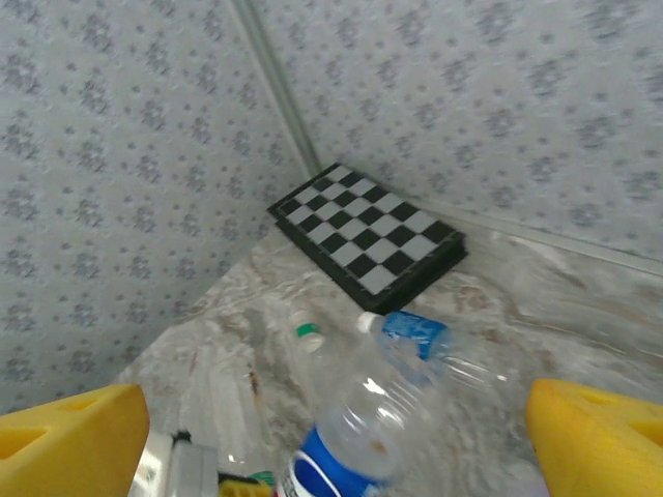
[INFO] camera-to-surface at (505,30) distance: 458 millimetres
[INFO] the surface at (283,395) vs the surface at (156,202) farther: the surface at (156,202)
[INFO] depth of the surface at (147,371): 665 millimetres
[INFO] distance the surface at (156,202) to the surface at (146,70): 210 millimetres
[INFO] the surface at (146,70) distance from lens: 624 millimetres
